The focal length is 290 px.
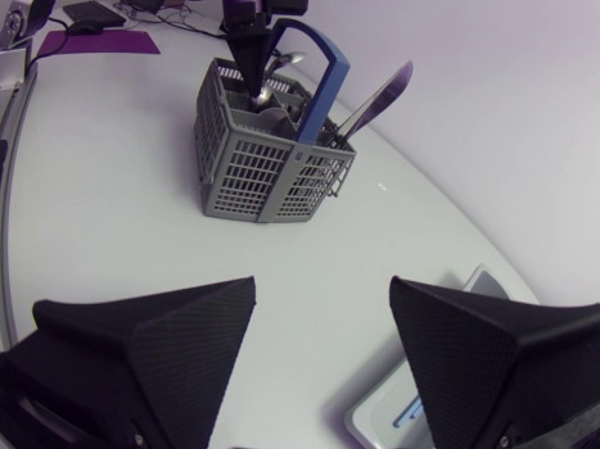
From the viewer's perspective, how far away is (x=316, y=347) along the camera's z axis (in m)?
0.263

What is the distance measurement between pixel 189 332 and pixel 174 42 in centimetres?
94.7

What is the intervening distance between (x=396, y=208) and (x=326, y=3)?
2.826 feet

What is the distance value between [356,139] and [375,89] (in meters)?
0.249

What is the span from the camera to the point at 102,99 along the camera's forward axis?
37.9 cm

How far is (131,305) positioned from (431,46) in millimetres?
901

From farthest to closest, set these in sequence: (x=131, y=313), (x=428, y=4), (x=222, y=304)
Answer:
(x=428, y=4) → (x=222, y=304) → (x=131, y=313)

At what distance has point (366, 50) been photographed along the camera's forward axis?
80.7cm

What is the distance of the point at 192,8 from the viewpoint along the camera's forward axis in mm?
1302

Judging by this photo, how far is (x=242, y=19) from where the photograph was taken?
260 mm

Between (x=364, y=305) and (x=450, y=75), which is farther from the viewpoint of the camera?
(x=450, y=75)

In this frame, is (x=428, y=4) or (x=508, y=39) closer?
(x=508, y=39)

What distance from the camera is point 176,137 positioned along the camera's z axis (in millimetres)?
398

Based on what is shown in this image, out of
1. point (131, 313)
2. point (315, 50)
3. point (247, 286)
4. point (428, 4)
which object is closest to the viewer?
point (131, 313)

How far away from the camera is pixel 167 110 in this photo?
438mm

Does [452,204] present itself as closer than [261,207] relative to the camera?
No

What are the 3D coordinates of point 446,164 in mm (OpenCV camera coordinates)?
(405, -164, 727)

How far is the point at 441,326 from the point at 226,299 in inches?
2.54

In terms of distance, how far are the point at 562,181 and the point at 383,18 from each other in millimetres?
722

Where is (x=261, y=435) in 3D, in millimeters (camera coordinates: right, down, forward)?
(-34, 164, 182)

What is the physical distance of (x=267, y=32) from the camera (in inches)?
10.55

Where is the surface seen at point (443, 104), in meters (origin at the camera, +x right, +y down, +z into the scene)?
(0.394, -0.332, 0.688)

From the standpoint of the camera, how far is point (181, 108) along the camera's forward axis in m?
0.461
